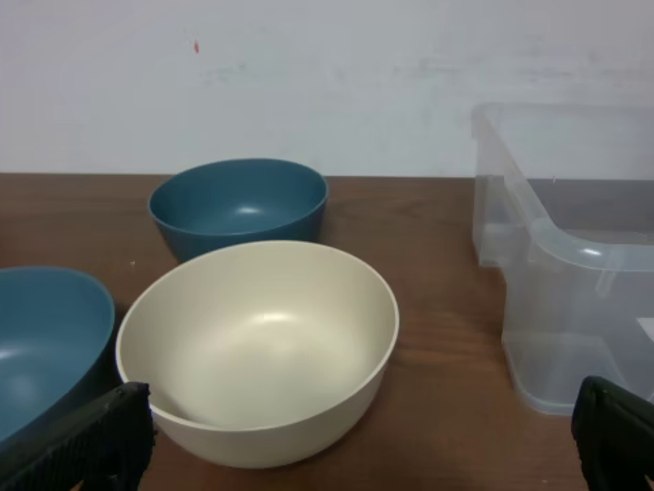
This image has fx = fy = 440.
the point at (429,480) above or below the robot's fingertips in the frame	below
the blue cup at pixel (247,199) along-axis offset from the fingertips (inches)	15
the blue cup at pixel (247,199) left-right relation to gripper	left
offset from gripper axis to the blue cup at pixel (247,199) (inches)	left: 5, then down: 4
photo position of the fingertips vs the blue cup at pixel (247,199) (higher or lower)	lower
